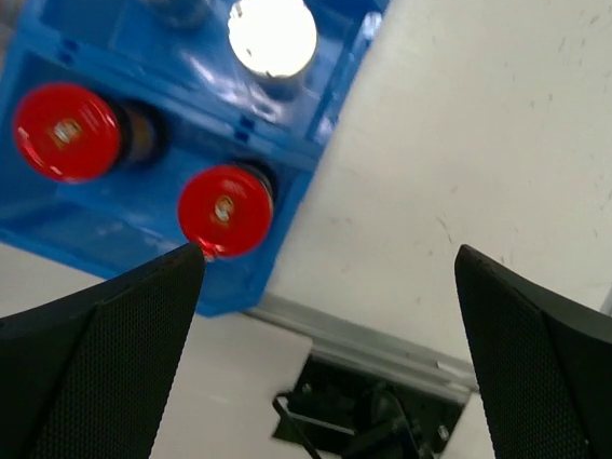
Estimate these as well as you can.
[request] For my lab report, what is the width of the cap at pixel 68,137?
[reply] 67mm.
[request] What depth does the camera see the cap at pixel 68,137 at?
[reply] 282mm.
